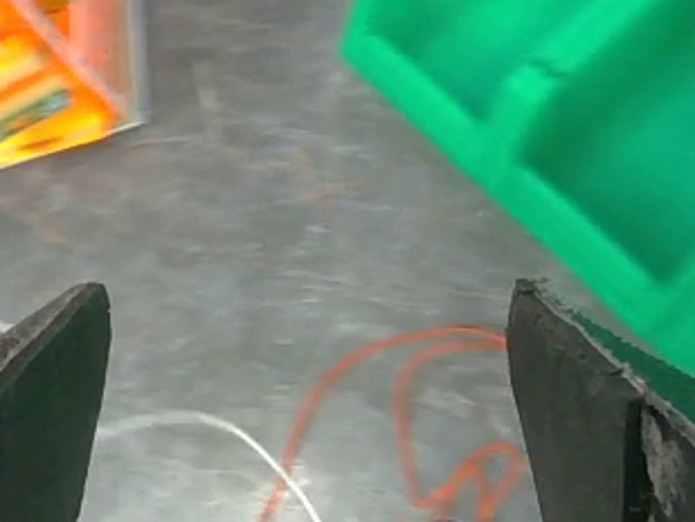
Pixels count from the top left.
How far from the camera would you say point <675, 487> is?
About 3.3 in
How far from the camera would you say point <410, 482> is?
About 18.4 in
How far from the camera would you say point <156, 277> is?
About 21.4 in
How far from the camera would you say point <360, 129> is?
About 21.2 in
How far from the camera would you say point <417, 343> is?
About 19.3 in
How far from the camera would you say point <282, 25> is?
About 22.7 in
